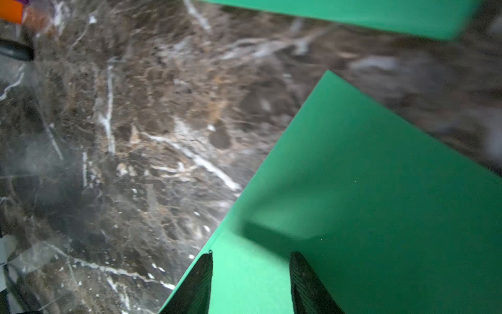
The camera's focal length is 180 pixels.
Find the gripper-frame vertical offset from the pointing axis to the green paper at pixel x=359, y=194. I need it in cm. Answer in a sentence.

To bring the jaws onto the green paper at pixel x=359, y=194 vertically in the wrist view, the gripper should travel 4.0 cm up.

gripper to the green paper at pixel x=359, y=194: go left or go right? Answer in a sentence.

To bring the tool in line with the green paper at pixel x=359, y=194, nudge it right.

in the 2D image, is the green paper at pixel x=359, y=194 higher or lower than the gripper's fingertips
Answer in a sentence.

In the 2D image, the green paper at pixel x=359, y=194 appears higher than the gripper's fingertips.

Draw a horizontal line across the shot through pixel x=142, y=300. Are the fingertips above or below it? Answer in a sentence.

In the shot, the fingertips are above pixel x=142, y=300.

